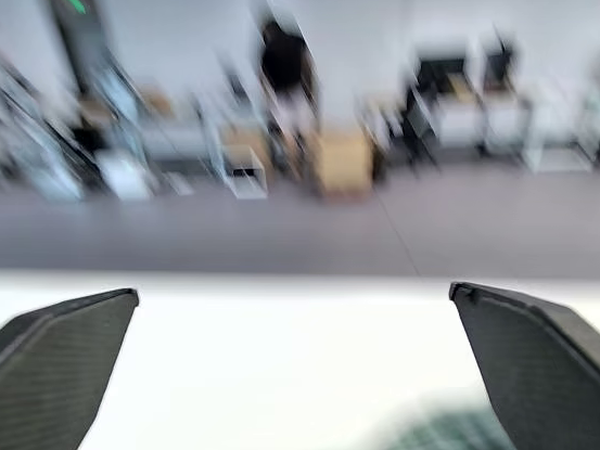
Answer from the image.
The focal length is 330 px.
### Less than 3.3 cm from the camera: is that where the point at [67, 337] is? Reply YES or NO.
NO

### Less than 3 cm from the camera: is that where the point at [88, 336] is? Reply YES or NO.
NO

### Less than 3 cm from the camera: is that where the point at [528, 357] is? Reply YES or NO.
NO

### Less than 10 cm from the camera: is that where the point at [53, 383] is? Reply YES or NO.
YES

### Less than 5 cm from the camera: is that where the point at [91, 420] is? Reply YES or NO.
NO

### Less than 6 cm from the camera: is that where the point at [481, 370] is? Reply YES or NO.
NO

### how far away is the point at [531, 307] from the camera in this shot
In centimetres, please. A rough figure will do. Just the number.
7

